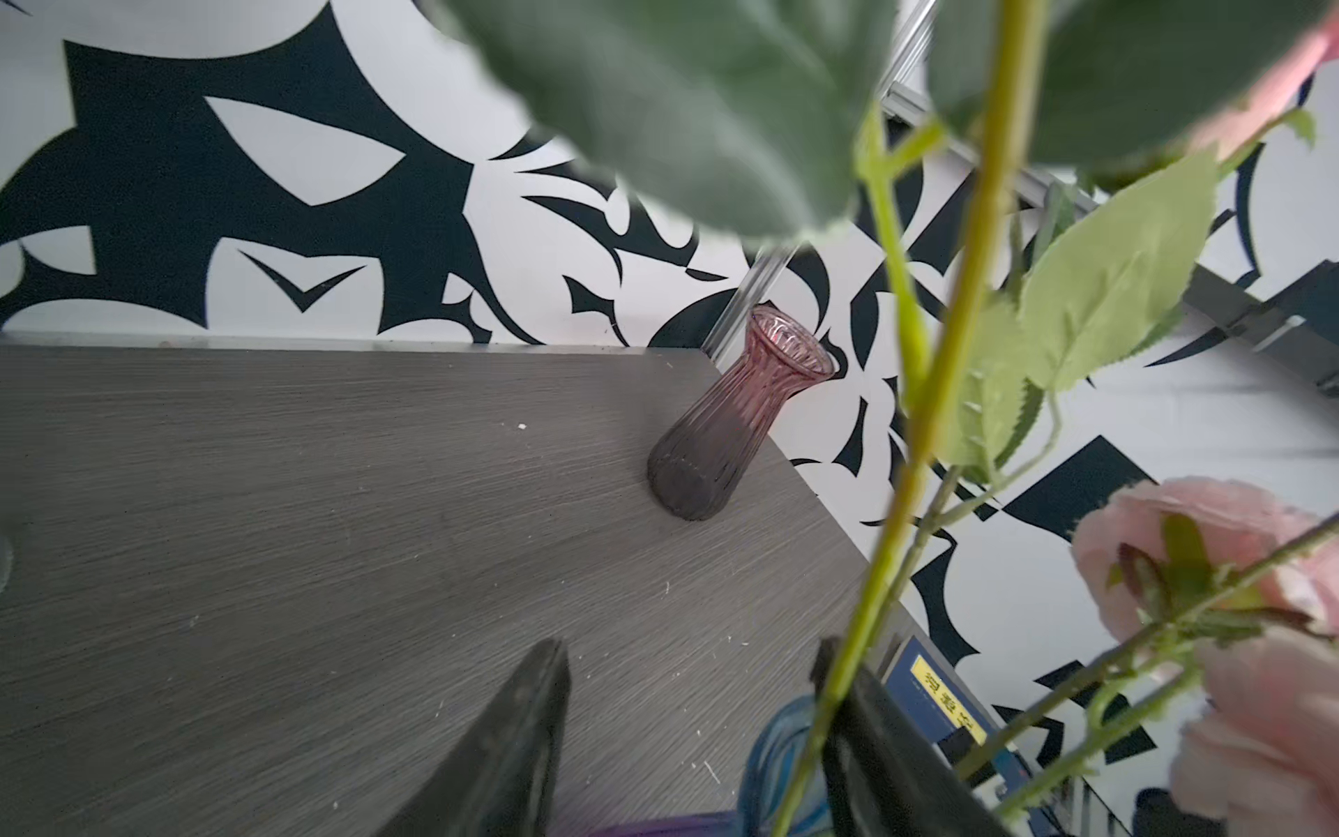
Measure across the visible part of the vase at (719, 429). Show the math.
Real span ≈ 22.8 cm
Edge pixels: (660, 501), (804, 328)
Span in pixels = sqrt((804 - 660)^2 + (501 - 328)^2) = 225 px
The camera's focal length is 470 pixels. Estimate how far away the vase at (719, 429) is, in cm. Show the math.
Distance from the camera = focal length * real span / span in pixels = 470 * 22.8 / 225 = 47.6 cm
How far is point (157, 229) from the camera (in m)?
0.338
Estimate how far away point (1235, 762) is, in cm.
11.4
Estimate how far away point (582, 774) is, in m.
0.307
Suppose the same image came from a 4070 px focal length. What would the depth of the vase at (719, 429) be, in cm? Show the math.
Distance from the camera = focal length * real span / span in pixels = 4070 * 22.8 / 225 = 412.4 cm
